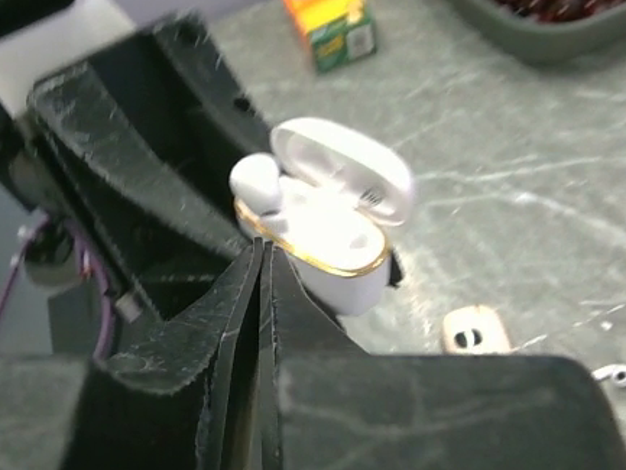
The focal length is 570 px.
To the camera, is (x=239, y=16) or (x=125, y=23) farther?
(x=239, y=16)

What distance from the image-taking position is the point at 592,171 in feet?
1.621

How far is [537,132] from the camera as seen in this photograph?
52.4cm

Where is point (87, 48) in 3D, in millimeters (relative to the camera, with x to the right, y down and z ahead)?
(-83, -68, 199)

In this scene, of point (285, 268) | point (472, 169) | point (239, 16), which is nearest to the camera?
point (285, 268)

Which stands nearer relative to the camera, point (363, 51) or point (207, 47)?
point (207, 47)

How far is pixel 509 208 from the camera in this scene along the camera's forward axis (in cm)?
49.0

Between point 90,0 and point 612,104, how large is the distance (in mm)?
483

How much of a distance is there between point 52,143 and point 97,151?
18 mm

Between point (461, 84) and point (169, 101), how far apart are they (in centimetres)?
42.5

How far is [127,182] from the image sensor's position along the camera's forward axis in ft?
0.582

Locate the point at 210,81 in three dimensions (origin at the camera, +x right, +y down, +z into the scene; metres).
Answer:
(-0.037, -0.055, 0.200)

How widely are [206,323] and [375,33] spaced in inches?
21.85

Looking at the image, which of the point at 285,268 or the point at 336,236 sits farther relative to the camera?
the point at 336,236

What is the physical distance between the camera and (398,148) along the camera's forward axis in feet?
1.783

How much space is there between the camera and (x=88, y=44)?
0.199m

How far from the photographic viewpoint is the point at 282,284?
11.6 cm

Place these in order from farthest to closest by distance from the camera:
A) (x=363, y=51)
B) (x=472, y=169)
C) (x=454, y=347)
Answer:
1. (x=363, y=51)
2. (x=472, y=169)
3. (x=454, y=347)

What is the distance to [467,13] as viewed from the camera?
588 mm

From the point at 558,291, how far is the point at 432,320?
0.320ft

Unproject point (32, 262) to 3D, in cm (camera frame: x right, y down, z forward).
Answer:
(-27.2, 2.7, 53.8)

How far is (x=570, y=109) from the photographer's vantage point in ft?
1.738

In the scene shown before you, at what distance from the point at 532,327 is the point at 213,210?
1.082 ft
